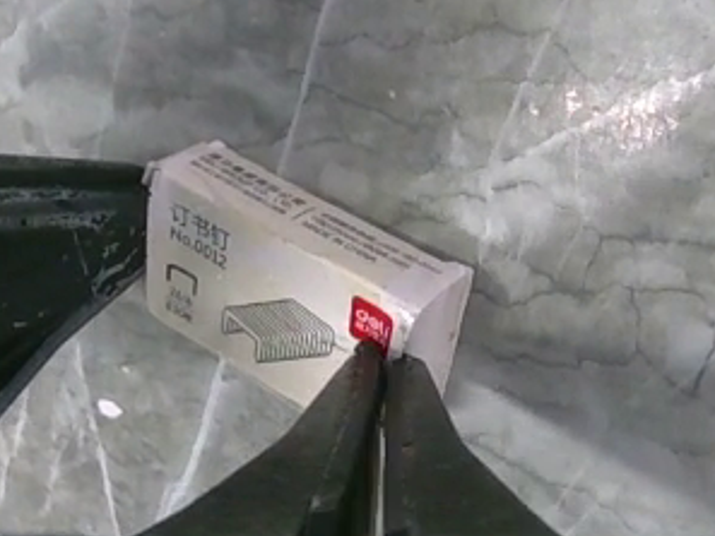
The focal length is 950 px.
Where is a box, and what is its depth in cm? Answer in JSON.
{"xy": [266, 275], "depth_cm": 15.3}
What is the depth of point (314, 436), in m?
0.107
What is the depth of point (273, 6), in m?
0.151
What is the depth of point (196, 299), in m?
0.165
